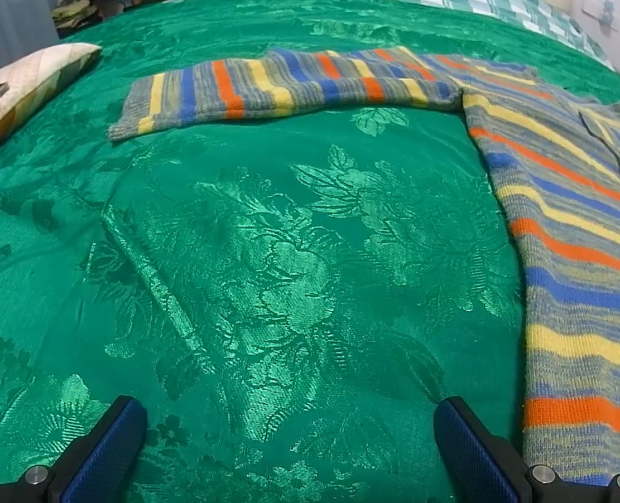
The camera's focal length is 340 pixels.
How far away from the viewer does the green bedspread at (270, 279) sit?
11.2cm
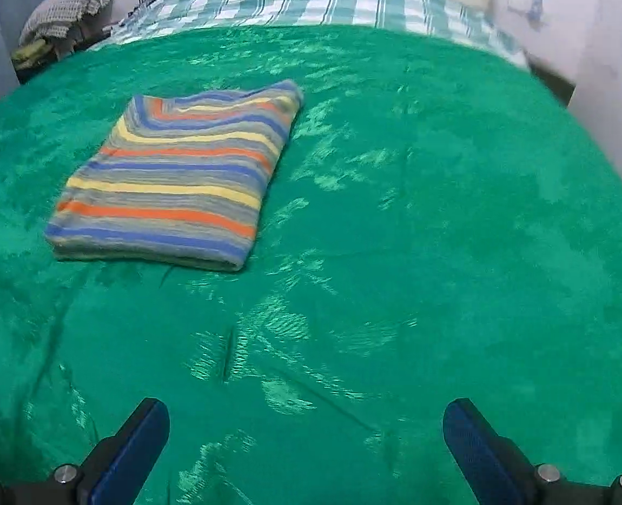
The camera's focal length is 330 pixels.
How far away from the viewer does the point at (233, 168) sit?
26.7cm
